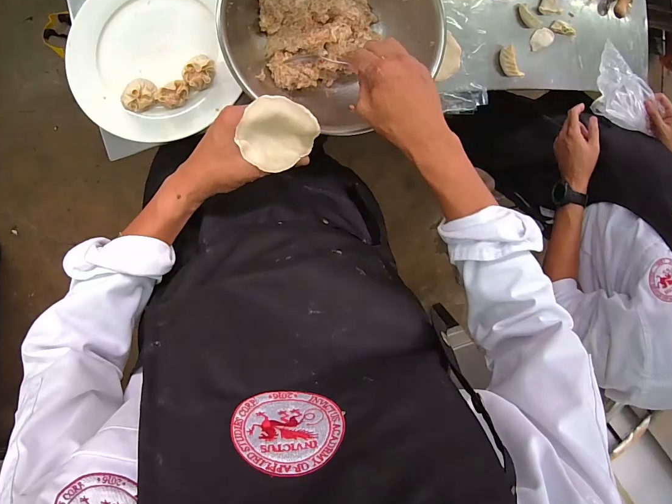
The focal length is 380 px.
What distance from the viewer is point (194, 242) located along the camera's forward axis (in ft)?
1.302

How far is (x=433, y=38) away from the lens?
42.4 centimetres

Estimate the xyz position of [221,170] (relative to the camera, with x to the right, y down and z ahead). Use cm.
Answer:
(-11.4, -8.4, 36.3)

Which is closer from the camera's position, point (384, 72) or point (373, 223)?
point (384, 72)

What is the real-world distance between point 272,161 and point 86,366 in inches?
10.66

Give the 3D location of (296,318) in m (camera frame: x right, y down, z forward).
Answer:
(-0.028, 0.048, 0.268)

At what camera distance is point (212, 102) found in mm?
468

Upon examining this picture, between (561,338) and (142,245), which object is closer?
(561,338)

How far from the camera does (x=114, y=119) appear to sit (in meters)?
0.425

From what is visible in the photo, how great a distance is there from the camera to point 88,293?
305mm

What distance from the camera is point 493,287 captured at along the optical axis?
353 mm

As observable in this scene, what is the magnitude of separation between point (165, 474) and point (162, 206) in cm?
27.3

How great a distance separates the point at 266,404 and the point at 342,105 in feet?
1.382

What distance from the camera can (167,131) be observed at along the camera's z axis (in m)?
0.467

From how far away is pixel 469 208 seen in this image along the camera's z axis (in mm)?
366

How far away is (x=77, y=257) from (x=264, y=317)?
22.2cm

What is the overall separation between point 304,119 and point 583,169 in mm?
510

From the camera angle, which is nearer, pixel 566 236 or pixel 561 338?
pixel 561 338

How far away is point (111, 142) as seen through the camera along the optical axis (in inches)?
17.77

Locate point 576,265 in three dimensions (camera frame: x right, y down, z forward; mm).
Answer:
(452, 20, 601)

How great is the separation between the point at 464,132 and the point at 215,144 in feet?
2.904

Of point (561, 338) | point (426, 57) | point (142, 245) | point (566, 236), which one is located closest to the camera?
point (561, 338)

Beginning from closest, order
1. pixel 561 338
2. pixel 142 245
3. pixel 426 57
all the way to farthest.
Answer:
pixel 561 338
pixel 142 245
pixel 426 57
